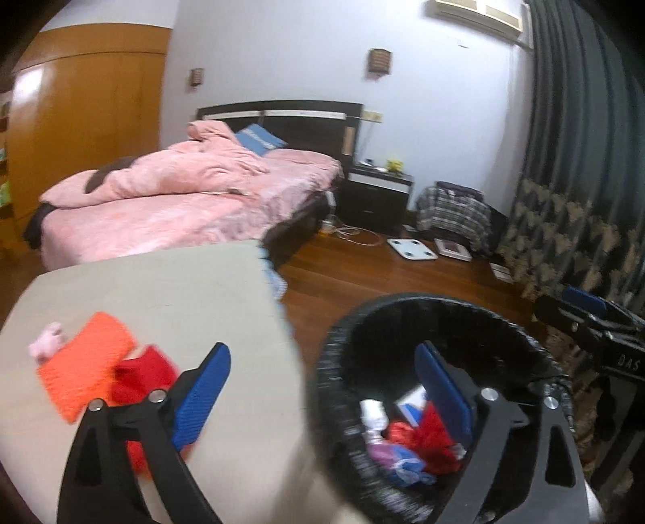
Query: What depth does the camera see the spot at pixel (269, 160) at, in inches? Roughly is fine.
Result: Relative to the camera, the spot at pixel (269, 160) sits at a depth of 67 in.
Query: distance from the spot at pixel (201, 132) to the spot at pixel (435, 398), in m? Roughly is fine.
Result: Straight-line distance, the spot at pixel (201, 132) to the spot at pixel (435, 398): 1.71 m.
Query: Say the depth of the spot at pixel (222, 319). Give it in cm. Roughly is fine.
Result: In camera coordinates, the spot at pixel (222, 319) has a depth of 29 cm.
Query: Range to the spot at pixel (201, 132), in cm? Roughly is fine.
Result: From the viewpoint of this photo, the spot at pixel (201, 132) is 124 cm away.
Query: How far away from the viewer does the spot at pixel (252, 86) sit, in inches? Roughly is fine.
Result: Looking through the camera, the spot at pixel (252, 86) is about 75 in away.
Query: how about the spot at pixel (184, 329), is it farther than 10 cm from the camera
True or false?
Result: True
